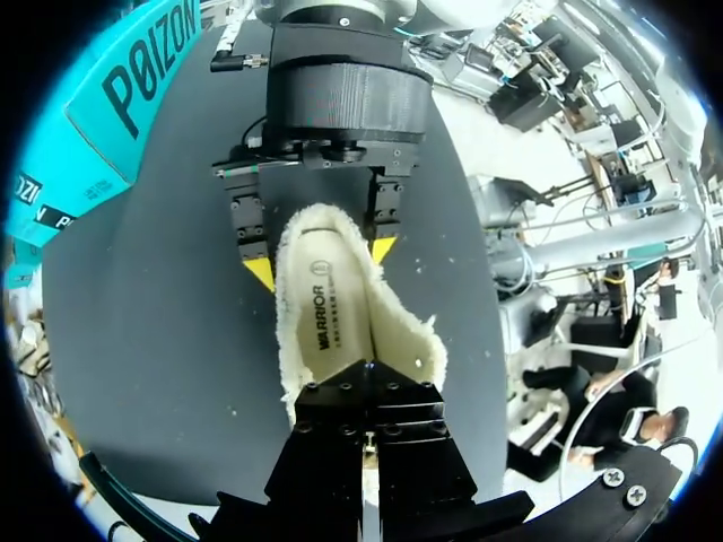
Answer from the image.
camera proximity the insole at [333, 317] vs pixel [490, 424] ... insole at [333, 317]
farther-by pixel [533, 429] vs pixel [182, 289] (metres) ... 1.112
pixel [173, 320] z-depth (metres) ... 0.161
camera-to-pixel [381, 313] distance (metres) ... 0.159
distance from camera to pixel [242, 464] (metres) ... 0.161
pixel [501, 124] distance to camera (metres) ... 1.577
